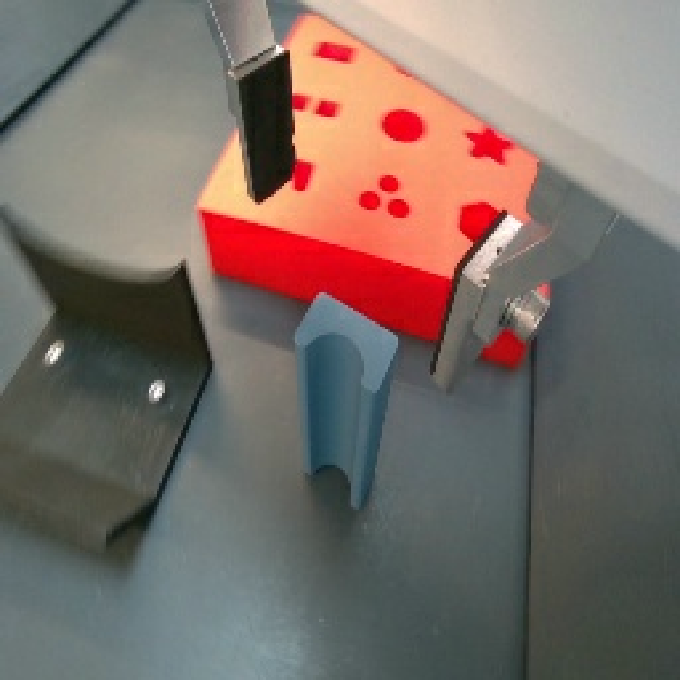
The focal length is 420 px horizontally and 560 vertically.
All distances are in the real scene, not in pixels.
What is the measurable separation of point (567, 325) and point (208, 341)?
24.1cm

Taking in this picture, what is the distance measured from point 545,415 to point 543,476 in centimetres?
3.1

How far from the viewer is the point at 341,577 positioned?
0.727 feet

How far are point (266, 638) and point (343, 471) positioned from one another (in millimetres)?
79

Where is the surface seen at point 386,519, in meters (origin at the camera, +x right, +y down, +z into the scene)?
(0.031, 0.077, 0.236)

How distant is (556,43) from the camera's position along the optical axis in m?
0.064

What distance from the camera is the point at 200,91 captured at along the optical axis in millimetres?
431

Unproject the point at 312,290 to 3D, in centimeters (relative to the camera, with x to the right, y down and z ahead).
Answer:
(-1.4, -2.6, 29.7)

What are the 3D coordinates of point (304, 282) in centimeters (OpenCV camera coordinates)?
(-2.0, -3.0, 29.4)

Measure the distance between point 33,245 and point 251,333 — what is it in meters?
0.135

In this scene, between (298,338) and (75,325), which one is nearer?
(298,338)

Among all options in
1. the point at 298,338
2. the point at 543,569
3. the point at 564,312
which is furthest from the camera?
the point at 564,312

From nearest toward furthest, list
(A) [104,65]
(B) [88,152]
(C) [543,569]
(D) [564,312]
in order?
1. (C) [543,569]
2. (D) [564,312]
3. (B) [88,152]
4. (A) [104,65]

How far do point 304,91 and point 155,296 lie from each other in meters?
0.188

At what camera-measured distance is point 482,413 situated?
26.7 centimetres

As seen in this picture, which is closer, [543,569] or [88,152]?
[543,569]

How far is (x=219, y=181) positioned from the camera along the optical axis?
0.289m

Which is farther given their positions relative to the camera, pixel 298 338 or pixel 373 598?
pixel 373 598

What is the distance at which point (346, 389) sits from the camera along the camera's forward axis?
0.634ft

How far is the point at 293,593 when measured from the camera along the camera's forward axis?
21.8cm

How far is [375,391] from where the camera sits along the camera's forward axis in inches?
6.21

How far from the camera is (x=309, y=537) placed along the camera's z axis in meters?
0.231

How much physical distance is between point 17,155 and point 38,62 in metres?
0.098
